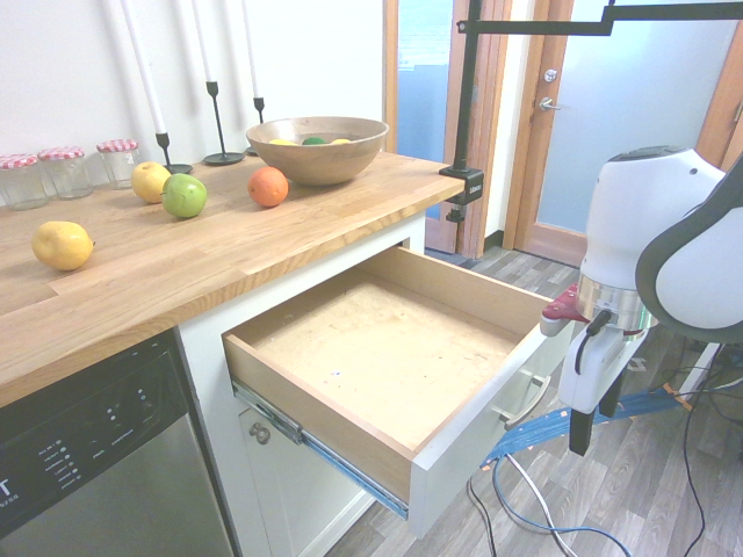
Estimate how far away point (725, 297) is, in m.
0.318
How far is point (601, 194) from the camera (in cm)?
44.6
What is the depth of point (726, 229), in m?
0.315
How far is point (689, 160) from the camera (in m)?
0.404
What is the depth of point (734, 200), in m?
0.311
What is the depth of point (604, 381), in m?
0.465
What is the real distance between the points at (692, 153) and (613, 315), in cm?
16.5
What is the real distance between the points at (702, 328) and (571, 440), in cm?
25.5
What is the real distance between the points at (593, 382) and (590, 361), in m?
0.021
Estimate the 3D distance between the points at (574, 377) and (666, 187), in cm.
19.8
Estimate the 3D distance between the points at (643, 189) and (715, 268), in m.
0.121
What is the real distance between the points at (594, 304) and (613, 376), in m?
0.084
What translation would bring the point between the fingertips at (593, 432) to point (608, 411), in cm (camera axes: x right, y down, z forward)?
2.9, -2.0, 2.0
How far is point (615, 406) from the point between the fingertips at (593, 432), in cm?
4.6
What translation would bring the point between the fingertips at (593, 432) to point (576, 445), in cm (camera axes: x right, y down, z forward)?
-3.7, 0.3, -3.5
